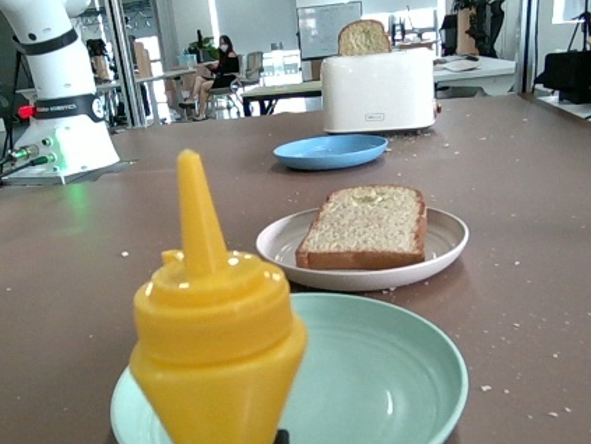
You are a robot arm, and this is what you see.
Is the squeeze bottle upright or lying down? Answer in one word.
Upright
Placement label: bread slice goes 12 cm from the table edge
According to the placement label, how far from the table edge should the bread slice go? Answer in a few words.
12 cm
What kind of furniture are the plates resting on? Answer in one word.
Table
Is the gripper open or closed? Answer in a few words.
Can't tell; its jaws aren't clearly visible
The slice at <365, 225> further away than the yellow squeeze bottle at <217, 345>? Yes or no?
Yes.
